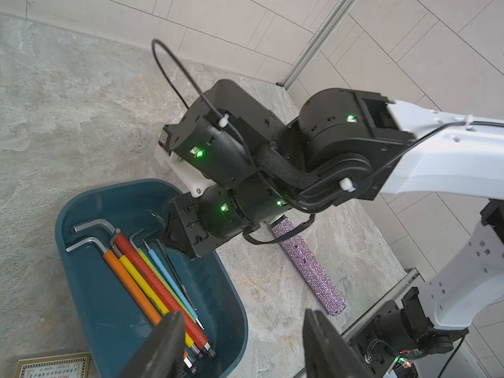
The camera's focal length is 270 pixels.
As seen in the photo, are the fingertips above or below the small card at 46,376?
Above.
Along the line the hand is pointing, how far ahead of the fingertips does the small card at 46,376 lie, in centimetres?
7.1 centimetres.
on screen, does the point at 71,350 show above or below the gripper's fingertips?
Below.
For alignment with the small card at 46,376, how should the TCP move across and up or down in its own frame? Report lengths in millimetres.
Left 181 millimetres and down 178 millimetres.
